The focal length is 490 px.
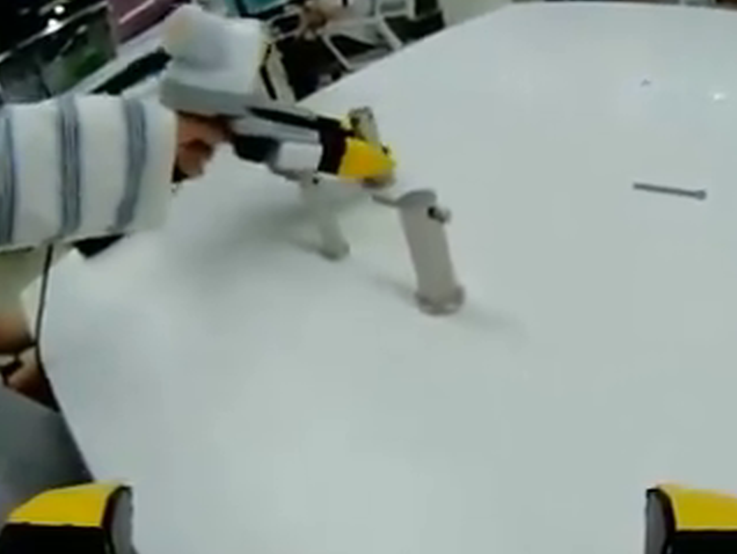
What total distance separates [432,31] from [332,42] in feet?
4.92

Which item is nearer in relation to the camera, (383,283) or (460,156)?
(383,283)

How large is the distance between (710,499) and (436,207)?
0.563ft

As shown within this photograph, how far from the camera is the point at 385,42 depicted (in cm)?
222.0

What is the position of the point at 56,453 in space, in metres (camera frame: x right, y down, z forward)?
(-0.200, 0.113, 0.253)

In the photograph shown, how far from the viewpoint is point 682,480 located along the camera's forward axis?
5.71 inches

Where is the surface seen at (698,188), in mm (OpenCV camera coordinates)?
(227, -61, 278)

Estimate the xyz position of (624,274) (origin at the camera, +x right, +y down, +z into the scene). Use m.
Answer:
(0.138, -0.001, 0.240)

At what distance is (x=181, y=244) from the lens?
427mm

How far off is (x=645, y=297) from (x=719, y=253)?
0.06m

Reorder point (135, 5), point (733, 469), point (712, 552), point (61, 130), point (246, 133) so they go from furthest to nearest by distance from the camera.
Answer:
point (135, 5)
point (246, 133)
point (61, 130)
point (733, 469)
point (712, 552)

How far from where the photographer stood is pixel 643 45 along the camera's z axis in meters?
0.56

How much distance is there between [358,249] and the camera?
0.33 meters

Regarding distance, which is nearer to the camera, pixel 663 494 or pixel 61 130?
pixel 663 494

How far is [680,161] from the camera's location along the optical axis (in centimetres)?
31.1

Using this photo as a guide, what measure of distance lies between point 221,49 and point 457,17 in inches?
131.93

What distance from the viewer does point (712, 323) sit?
0.639 ft

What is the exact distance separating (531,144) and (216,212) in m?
0.30

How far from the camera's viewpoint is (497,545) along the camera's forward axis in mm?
153

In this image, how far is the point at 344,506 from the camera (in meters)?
0.18

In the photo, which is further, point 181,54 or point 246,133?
point 246,133

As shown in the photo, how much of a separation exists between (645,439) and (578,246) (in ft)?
0.44

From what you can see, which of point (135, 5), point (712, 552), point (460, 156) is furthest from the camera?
point (135, 5)
